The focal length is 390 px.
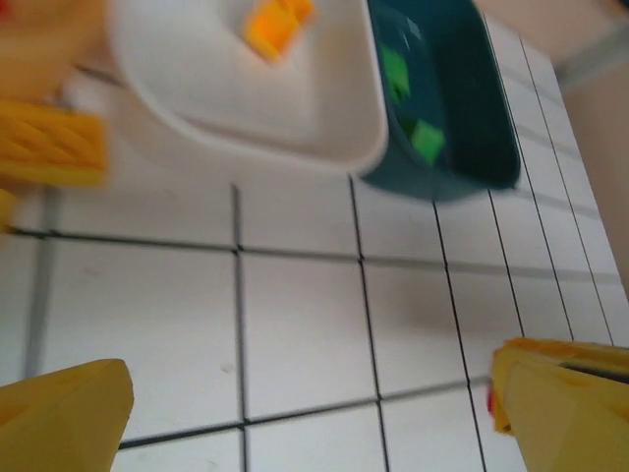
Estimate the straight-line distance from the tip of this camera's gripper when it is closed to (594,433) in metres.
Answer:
0.05

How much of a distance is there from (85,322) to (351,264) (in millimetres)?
174

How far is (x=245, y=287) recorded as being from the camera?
23.7 cm

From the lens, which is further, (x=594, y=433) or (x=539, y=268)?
(x=539, y=268)

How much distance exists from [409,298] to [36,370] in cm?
24.5

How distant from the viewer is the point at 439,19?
41.4 cm

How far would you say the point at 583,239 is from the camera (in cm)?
52.9

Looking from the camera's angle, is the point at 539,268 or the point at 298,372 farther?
the point at 539,268

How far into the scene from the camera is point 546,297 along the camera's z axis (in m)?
0.43

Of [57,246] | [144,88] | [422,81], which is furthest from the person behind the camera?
[422,81]

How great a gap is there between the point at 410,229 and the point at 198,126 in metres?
0.19

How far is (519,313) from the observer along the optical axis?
0.39 meters

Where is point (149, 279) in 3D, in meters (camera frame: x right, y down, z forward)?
(-0.088, 0.022, 0.208)

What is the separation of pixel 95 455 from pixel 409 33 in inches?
18.18

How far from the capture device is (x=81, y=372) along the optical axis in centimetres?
8.3

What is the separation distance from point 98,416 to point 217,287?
5.78 inches

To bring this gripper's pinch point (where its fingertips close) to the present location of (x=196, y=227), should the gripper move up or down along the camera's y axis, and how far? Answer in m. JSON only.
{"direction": "up", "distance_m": 0.041}

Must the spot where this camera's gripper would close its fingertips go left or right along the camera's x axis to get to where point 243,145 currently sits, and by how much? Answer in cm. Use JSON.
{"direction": "left", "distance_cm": 3.5}

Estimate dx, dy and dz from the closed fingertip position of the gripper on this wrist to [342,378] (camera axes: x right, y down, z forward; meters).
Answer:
(0.018, 0.058, 0.162)

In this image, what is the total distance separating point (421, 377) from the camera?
293 millimetres

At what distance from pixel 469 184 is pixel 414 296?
9.7cm

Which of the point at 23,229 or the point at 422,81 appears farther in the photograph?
the point at 422,81

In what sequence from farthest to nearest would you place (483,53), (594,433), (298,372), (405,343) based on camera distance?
(483,53)
(405,343)
(298,372)
(594,433)

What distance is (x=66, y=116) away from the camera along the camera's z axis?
0.617 feet

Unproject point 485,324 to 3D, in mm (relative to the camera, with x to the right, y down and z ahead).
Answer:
(158, 79, 354)

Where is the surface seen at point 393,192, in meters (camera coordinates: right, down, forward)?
(0.066, -0.038, 0.318)

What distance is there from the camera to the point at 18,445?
0.200 feet
